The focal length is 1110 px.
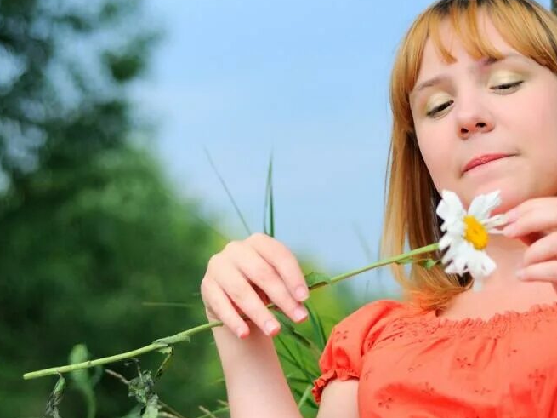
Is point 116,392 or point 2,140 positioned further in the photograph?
point 116,392

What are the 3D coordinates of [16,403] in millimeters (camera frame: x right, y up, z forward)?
(-1751, -1302, 7352)

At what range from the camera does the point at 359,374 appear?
5.12 ft

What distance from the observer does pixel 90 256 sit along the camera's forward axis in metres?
7.99

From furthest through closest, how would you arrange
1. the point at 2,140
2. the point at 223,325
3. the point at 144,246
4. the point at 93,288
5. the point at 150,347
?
the point at 144,246
the point at 93,288
the point at 2,140
the point at 223,325
the point at 150,347

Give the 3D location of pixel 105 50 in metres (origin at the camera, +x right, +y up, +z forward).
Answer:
(-1.08, 0.99, 6.87)

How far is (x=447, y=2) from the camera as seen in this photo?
154 cm

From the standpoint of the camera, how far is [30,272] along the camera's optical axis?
22.3 feet

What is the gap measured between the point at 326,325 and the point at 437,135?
1043mm

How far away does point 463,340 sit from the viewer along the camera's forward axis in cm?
142

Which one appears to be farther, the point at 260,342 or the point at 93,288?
the point at 93,288

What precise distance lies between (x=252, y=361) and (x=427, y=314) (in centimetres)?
29

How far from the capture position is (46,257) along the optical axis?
699cm

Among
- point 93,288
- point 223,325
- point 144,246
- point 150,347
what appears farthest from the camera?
point 144,246

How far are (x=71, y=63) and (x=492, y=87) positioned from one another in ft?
18.3

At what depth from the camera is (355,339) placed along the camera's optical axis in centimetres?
158

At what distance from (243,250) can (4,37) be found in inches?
219

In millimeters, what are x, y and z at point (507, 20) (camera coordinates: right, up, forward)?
(304, 251, 1480)

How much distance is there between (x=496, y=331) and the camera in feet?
4.62

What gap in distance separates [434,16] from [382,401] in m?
0.52

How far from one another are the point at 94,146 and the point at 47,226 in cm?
57

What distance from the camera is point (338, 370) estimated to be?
5.18 ft

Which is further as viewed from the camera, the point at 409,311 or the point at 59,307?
the point at 59,307
